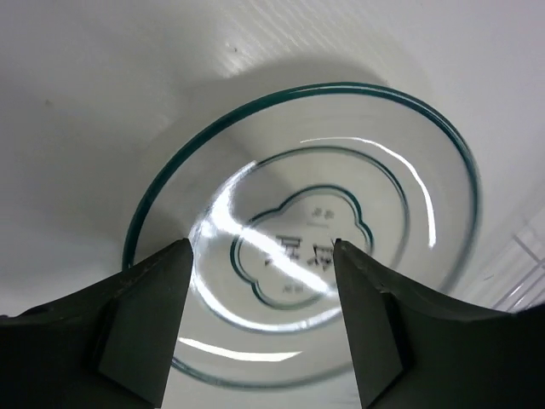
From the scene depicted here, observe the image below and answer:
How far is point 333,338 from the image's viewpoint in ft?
0.79

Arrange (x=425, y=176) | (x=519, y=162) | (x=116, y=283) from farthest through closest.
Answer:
(x=519, y=162)
(x=425, y=176)
(x=116, y=283)

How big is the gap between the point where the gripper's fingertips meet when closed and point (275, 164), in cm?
3.7

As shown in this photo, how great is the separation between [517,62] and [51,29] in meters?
0.22

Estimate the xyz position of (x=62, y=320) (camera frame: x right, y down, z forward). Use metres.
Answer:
(-0.039, 0.021, 0.061)

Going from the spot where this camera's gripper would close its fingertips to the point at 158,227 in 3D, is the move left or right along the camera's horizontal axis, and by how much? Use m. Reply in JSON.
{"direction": "left", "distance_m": 0.044}

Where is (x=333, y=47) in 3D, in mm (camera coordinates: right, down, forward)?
(24, -64, 136)

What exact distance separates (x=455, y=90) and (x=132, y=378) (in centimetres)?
18.9

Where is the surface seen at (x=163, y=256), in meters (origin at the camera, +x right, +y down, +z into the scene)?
(-0.040, 0.018, 0.119)

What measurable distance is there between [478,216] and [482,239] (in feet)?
0.11

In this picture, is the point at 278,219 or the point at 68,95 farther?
the point at 278,219

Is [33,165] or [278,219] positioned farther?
[278,219]

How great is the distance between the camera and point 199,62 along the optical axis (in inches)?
4.71

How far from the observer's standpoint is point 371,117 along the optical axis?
0.16 m

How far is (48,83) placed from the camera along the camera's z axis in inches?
4.15

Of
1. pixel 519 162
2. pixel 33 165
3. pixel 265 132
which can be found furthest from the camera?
pixel 519 162

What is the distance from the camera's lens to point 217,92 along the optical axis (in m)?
0.13

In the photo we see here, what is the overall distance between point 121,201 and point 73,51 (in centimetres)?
5.6

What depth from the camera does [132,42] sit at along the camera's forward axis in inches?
4.27

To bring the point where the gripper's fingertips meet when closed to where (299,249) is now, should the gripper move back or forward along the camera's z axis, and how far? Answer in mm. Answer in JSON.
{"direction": "forward", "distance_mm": 30}

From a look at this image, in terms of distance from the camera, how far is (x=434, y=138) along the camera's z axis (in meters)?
0.18

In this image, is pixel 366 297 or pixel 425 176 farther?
pixel 425 176

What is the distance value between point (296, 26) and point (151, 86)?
59 mm

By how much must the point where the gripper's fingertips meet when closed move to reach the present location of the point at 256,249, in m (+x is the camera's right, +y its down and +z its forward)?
(-0.003, 0.004, 0.020)

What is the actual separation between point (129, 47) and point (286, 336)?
0.18m

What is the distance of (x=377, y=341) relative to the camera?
8.5 cm

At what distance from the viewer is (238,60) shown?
0.12 metres
